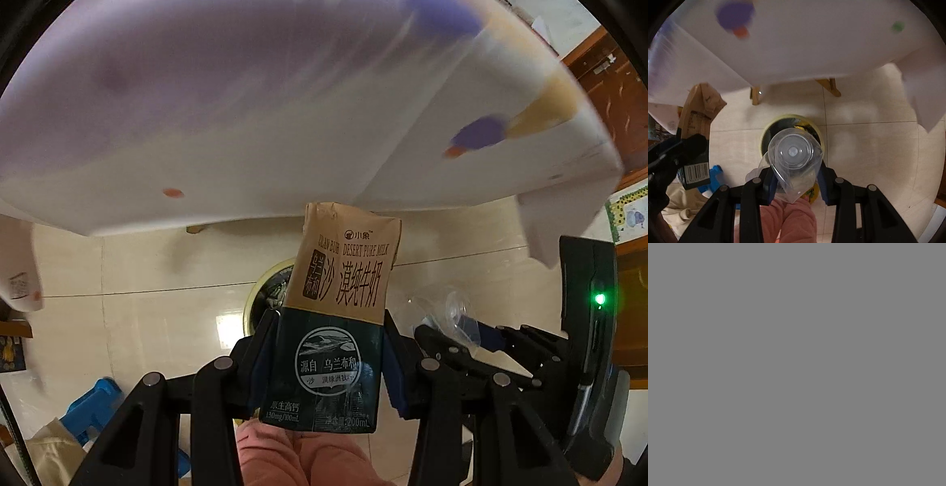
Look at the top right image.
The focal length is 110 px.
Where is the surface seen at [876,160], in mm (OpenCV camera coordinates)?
(472, 191, 547)

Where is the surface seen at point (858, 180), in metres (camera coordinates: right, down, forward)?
(0.359, 0.302, 0.556)

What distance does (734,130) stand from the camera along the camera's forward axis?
707 mm

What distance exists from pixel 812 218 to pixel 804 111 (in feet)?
1.854

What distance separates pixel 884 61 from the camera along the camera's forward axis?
0.284 ft

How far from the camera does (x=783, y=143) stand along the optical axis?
0.308 ft

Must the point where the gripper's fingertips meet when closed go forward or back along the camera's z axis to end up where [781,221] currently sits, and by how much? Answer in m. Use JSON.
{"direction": "forward", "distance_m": 0.252}

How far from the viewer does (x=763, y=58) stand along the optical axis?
95 mm

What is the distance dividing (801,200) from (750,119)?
1.850ft

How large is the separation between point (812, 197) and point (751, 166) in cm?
42.4

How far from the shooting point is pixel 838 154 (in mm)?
590

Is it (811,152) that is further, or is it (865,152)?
(865,152)

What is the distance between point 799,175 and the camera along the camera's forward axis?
87 mm

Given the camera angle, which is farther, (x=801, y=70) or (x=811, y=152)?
(x=801, y=70)

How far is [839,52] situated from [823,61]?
0.021m

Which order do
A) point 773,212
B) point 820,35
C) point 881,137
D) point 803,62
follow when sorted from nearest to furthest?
point 820,35, point 803,62, point 773,212, point 881,137

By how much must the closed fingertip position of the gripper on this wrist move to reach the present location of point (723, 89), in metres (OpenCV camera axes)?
(-0.124, -0.101, 0.022)

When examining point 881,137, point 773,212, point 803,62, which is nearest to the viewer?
point 803,62

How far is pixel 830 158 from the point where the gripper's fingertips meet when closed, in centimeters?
51.5

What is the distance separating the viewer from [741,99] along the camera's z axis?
71.6 cm

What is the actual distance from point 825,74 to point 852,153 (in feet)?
1.841

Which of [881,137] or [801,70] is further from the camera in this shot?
[881,137]

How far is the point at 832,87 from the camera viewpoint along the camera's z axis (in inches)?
18.85

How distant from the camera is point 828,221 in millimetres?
555

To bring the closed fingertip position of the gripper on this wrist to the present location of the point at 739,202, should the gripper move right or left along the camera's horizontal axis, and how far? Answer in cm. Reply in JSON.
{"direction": "left", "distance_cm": 4.2}

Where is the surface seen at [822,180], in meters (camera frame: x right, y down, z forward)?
(0.020, 0.041, 0.083)

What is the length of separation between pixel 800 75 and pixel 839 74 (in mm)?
53
